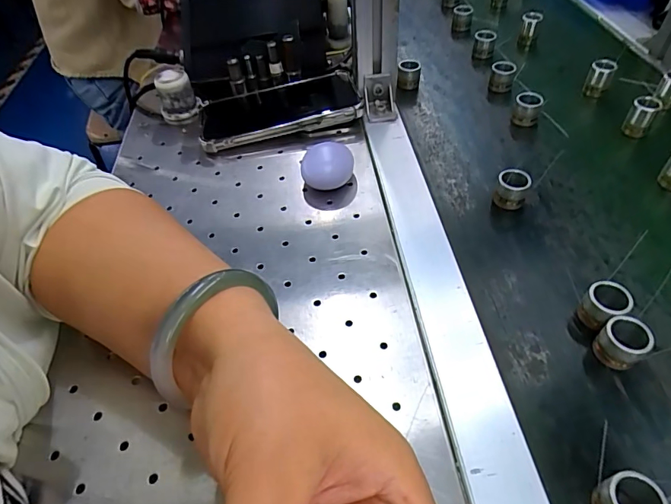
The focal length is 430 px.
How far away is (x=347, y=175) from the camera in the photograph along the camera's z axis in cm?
37.2

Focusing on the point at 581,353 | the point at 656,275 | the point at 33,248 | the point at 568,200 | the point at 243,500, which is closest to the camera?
the point at 243,500

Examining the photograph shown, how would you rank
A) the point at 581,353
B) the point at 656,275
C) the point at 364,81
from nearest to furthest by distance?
the point at 581,353, the point at 656,275, the point at 364,81

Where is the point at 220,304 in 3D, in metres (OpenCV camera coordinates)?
(-0.052, 0.024, 0.195)

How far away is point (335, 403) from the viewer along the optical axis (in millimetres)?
158

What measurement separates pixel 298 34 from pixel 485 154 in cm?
22.3

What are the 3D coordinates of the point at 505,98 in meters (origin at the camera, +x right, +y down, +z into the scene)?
(0.183, -0.165, 0.466)

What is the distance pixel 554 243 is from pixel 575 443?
14.8 centimetres

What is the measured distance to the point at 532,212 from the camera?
0.35 m

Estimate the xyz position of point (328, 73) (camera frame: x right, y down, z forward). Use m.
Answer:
(-0.008, -0.191, 0.463)

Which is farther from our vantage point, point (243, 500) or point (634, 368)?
point (634, 368)

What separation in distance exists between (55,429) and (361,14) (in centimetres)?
40.5

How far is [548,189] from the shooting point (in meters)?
0.36

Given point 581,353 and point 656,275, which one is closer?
point 581,353

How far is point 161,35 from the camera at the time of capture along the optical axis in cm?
65.9

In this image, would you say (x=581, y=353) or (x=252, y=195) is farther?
(x=252, y=195)

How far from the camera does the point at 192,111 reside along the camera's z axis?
456 millimetres

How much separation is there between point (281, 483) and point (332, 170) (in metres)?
0.28

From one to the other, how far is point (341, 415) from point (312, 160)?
261 mm

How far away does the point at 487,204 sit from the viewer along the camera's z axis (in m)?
0.36

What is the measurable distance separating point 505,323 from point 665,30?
0.42 metres

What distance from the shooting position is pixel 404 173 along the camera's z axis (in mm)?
405

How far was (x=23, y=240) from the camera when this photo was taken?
24.1 centimetres
